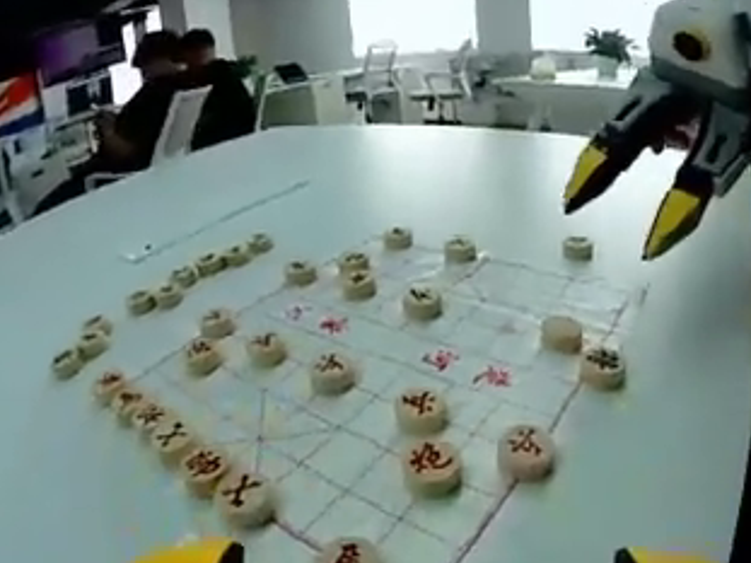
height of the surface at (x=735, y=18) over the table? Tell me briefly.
Its height is 203 mm.
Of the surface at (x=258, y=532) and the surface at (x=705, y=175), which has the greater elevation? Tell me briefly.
The surface at (x=705, y=175) is higher.
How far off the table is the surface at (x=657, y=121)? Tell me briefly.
It's 125 mm up.
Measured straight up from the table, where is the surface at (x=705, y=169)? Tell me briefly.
It's 104 mm up.
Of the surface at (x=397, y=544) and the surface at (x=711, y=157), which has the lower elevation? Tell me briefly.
It's the surface at (x=397, y=544).
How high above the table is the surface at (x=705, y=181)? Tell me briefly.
Its height is 97 mm.
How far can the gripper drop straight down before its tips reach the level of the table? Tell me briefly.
I'd estimate 69 mm.
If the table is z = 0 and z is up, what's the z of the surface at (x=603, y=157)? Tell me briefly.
It's 101 mm up.
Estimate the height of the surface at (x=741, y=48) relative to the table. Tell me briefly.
It's 184 mm up.
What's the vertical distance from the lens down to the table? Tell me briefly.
The camera is at 175 mm.
